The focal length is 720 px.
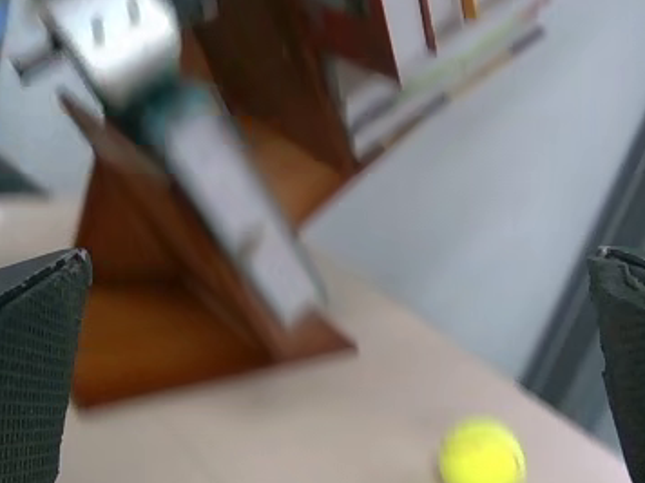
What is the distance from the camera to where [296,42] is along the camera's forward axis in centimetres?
45.7

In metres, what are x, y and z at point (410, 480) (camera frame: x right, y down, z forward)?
(0.064, 0.175, 0.541)

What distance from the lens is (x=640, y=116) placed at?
831 millimetres

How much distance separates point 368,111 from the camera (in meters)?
0.53

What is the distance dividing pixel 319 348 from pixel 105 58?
384 mm

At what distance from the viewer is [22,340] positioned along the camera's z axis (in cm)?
7.9

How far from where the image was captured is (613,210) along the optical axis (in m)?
0.86

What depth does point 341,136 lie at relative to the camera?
52.8 centimetres

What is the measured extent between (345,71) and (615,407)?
41.8 cm

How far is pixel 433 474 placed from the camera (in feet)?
1.82

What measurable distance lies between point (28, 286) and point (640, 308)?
2.95 inches

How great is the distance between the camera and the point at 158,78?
0.35m

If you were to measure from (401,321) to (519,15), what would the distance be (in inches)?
14.01

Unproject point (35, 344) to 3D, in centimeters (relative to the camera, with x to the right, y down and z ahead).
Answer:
(-3.4, 1.2, 8.3)

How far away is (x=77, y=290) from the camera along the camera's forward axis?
100 millimetres

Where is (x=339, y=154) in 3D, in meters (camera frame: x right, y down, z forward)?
(0.012, -0.066, 0.541)

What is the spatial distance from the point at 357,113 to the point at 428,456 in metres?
0.27
